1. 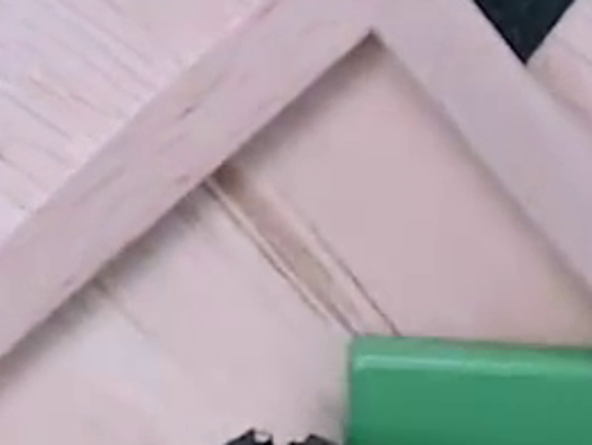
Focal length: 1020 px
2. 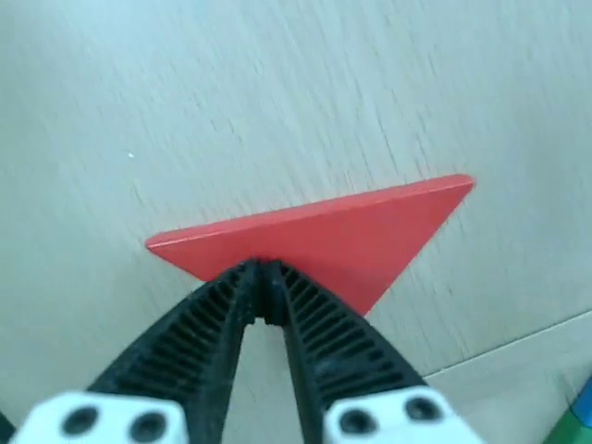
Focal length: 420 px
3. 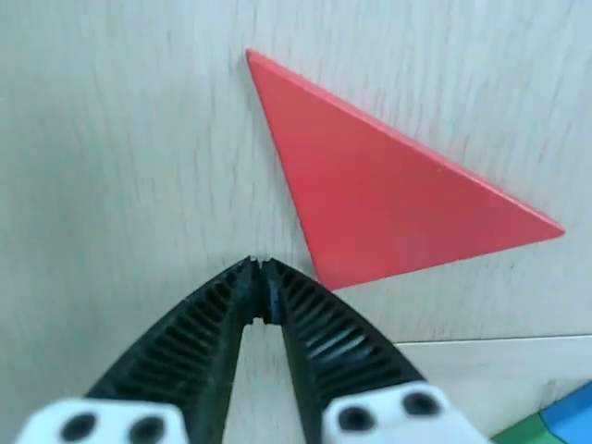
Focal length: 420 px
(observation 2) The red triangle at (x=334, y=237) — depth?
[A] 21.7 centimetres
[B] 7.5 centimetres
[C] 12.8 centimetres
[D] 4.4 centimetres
[C] 12.8 centimetres
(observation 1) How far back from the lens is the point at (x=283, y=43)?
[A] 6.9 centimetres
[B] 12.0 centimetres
[B] 12.0 centimetres
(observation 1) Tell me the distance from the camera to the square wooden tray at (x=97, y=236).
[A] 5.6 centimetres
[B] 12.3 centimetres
[B] 12.3 centimetres
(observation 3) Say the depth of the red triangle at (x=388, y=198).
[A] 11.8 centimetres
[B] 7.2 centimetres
[A] 11.8 centimetres
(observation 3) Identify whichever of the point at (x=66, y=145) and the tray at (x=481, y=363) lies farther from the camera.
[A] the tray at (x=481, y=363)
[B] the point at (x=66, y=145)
[A] the tray at (x=481, y=363)
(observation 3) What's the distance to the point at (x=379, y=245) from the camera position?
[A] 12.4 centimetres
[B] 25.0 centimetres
[A] 12.4 centimetres
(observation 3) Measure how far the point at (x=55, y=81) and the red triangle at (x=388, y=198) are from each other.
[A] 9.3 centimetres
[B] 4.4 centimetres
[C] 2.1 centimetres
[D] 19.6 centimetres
[A] 9.3 centimetres
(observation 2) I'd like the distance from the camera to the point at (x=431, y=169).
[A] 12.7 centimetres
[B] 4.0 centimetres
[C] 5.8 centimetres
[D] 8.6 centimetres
[A] 12.7 centimetres
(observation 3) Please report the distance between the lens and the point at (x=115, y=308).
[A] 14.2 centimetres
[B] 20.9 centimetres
[A] 14.2 centimetres
